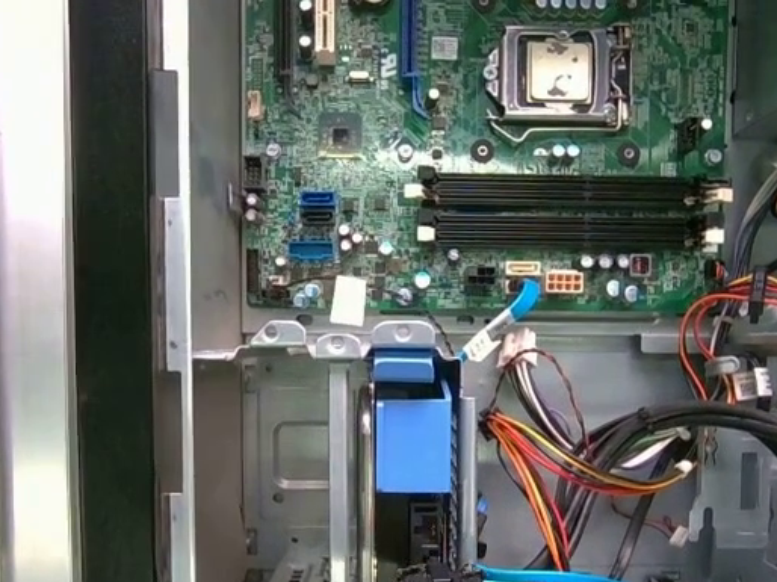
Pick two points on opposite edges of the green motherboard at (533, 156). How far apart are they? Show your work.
Physical size: about 24.8 cm
Edge pixels: (245, 156), (724, 156)
Apparent size = 724 - 245 = 479 px
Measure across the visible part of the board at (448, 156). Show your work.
Physical size: about 24.8 cm
Edge pixels: (245, 156), (724, 156)
Apparent size = 724 - 245 = 479 px
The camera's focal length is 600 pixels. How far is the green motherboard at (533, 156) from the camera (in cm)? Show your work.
Depth = focal length * physical size / apparent size = 600 * 24.8 / 479 = 31.1 cm
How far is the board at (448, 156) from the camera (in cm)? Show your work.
Depth = focal length * physical size / apparent size = 600 * 24.8 / 479 = 31.1 cm
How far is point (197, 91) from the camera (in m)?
0.245
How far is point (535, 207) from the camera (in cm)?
30.6
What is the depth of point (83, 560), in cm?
15.2
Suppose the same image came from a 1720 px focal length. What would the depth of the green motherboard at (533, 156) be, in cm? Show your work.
Depth = focal length * physical size / apparent size = 1720 * 24.8 / 479 = 89.1 cm
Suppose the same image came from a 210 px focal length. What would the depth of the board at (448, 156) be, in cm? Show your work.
Depth = focal length * physical size / apparent size = 210 * 24.8 / 479 = 10.9 cm
